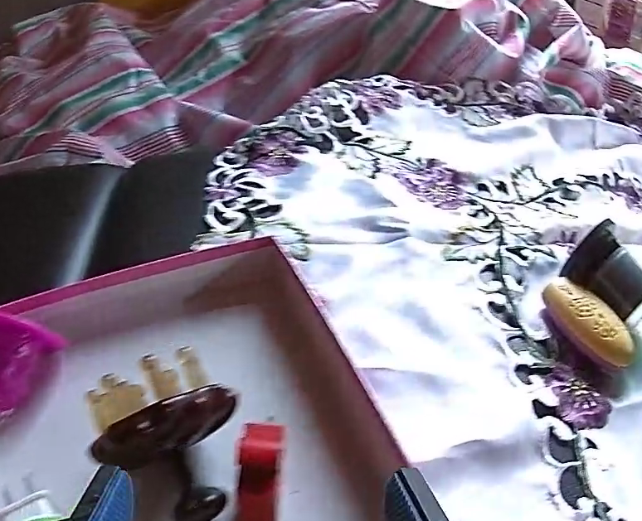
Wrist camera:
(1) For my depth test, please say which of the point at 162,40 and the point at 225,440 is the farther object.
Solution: The point at 162,40
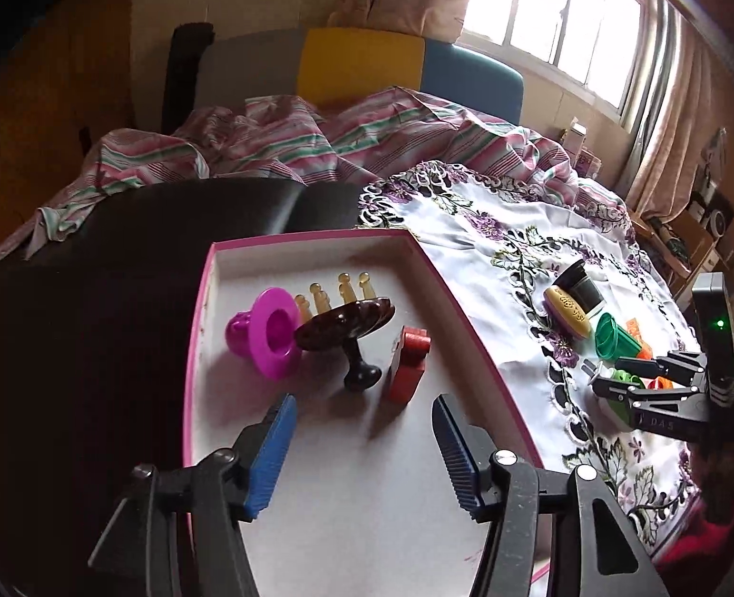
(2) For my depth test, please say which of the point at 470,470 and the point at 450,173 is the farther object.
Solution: The point at 450,173
